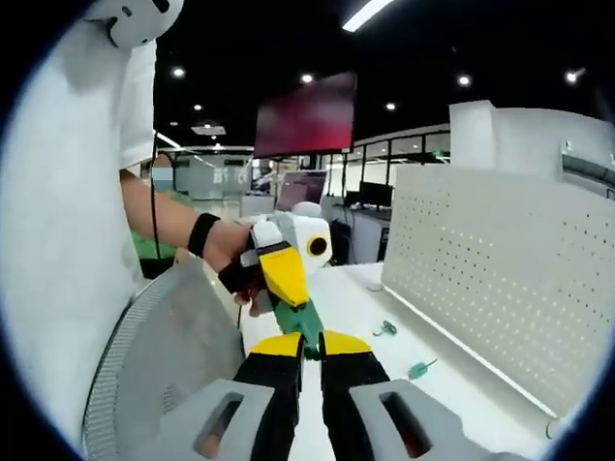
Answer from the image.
What's nearer the camera in this picture, pixel <303, 288> or pixel <420, 226>? Tell me briefly.
Answer: The nearer one is pixel <303, 288>.
Which is farther out, pixel <325, 320> or the green hook assembly at <299, 322>? Tell me briefly.
Answer: Pixel <325, 320> is the more distant one.
Need depth of pixel <180, 161> from the camera. A rough figure will do. Tell me briefly.
Answer: The camera is 472 centimeters from pixel <180, 161>.
How far away from the viewer does pixel <350, 405> sit? A rough figure will do. Tell me briefly.
Answer: Roughly 5 centimeters from the viewpoint.
Estimate the true distance between the green hook assembly at <299, 322> and pixel <303, 288>. A rough figure will do. Tell me briefly.
Answer: About 2 centimeters, straight-line.
